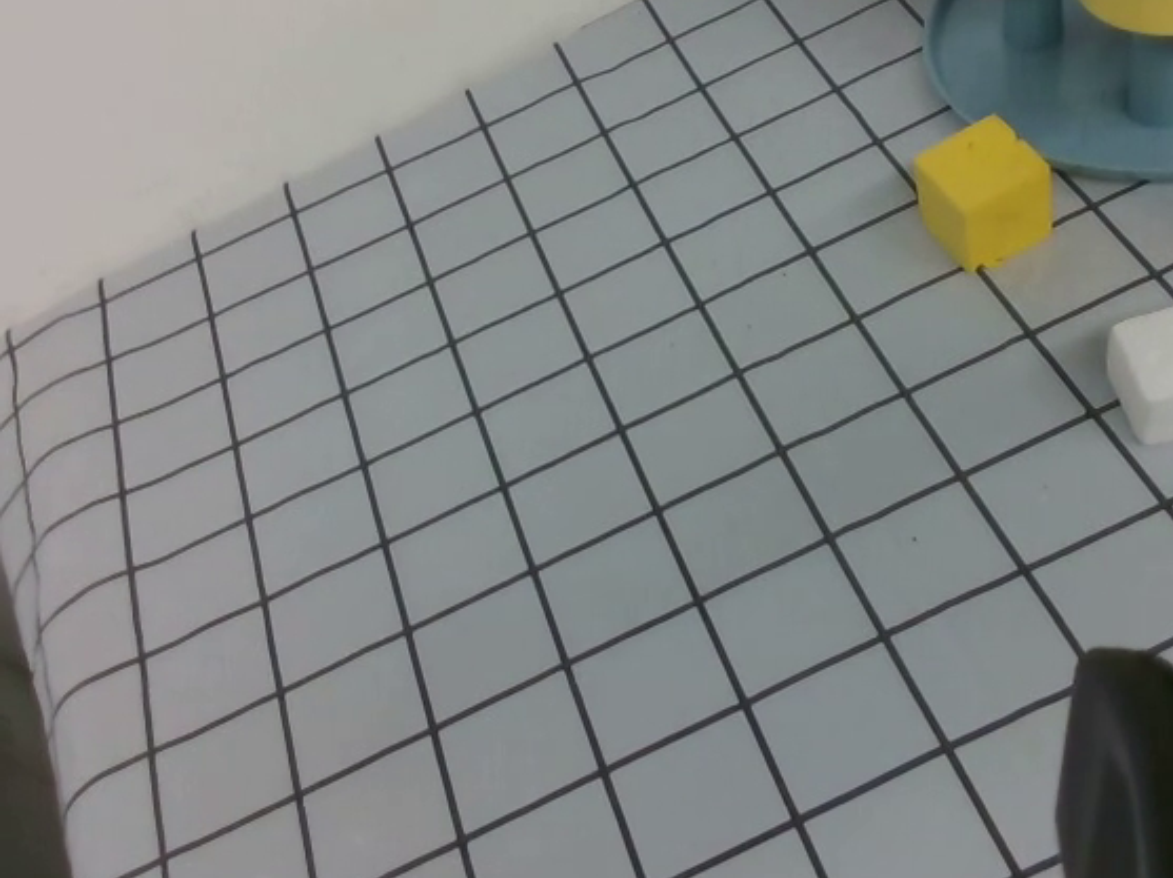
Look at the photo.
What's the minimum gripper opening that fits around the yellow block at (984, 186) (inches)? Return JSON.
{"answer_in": 1.9}
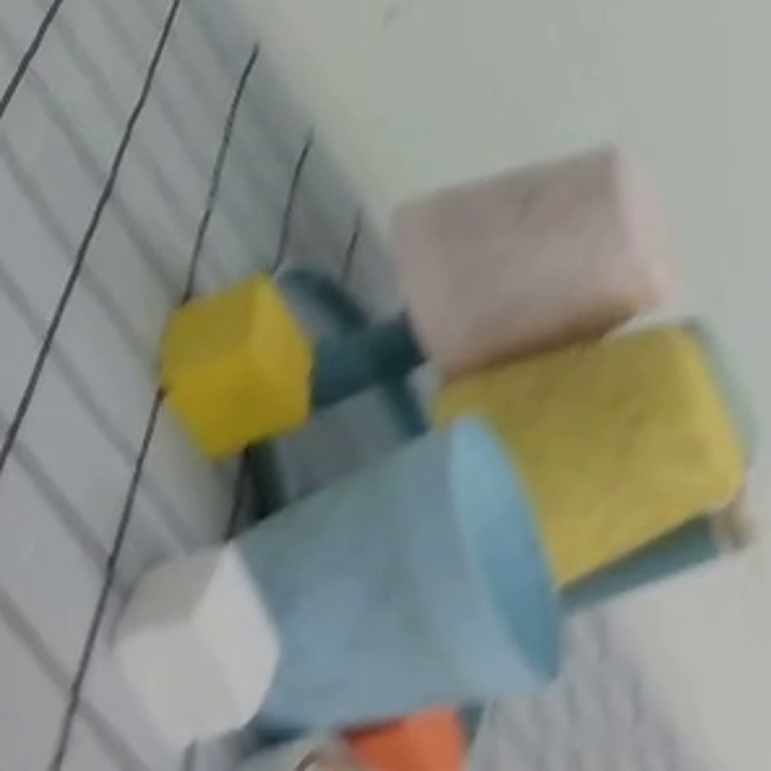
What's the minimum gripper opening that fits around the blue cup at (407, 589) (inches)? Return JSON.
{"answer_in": 3.4}
